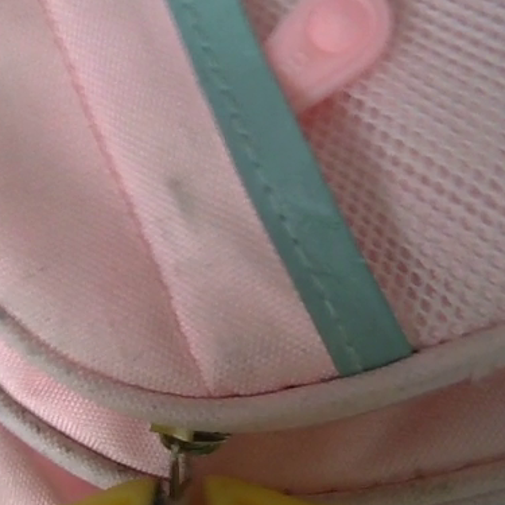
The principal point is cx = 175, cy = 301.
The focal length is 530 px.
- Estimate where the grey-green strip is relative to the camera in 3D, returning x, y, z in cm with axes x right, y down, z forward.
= (2.4, 0.1, 7.3)
